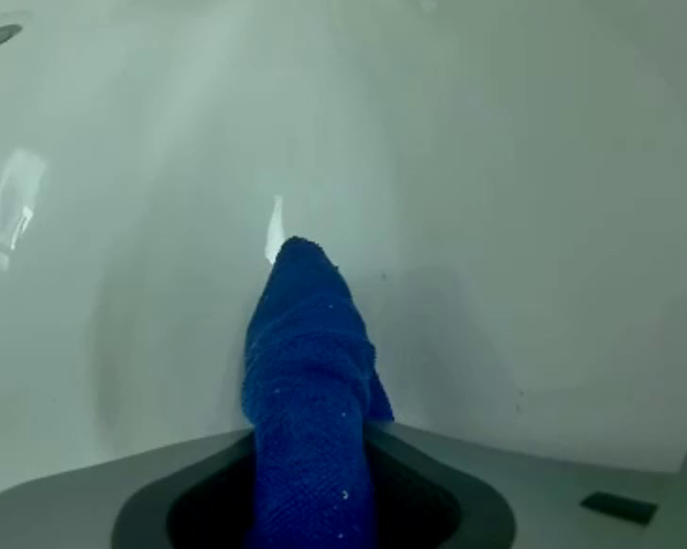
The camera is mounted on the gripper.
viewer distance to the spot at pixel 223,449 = 0.07 m
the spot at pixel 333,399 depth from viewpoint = 0.08 m
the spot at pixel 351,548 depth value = 0.06 m
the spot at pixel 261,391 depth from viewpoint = 0.09 m
